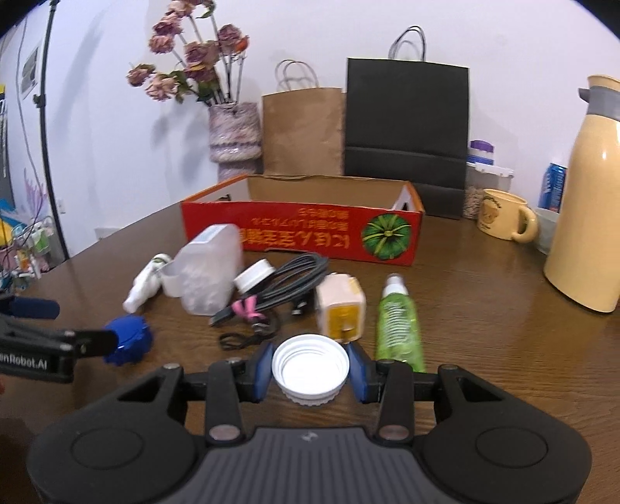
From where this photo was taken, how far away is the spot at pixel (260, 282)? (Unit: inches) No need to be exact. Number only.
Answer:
11
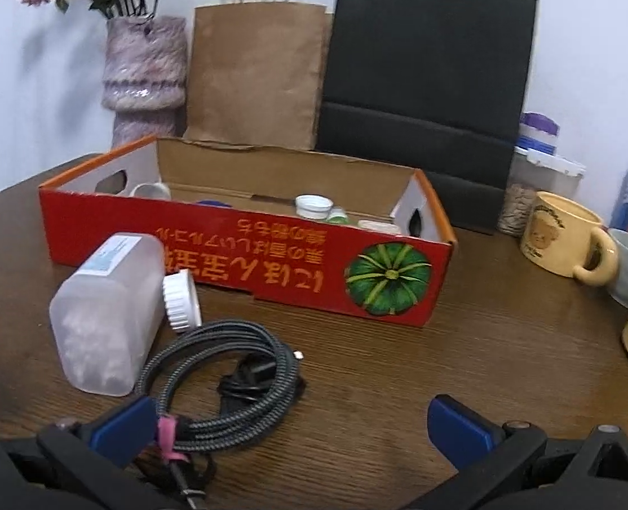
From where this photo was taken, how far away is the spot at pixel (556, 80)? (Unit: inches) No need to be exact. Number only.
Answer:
21
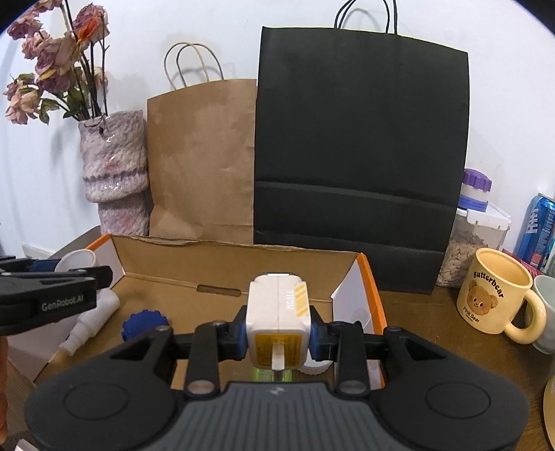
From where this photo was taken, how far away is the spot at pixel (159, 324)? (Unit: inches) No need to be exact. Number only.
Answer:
9
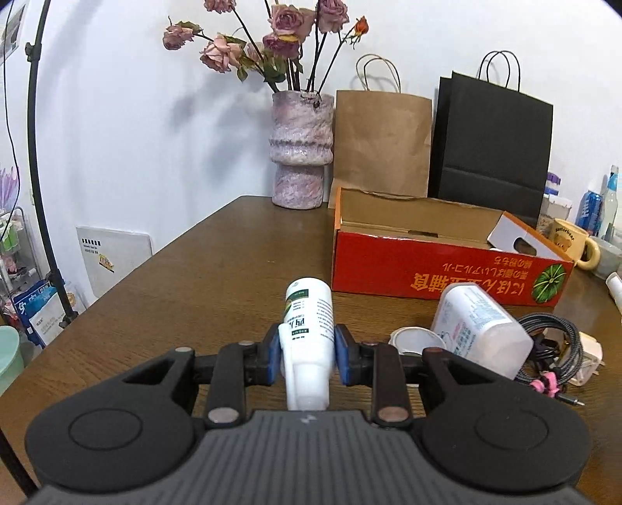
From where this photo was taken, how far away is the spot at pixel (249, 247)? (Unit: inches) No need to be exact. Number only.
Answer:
16
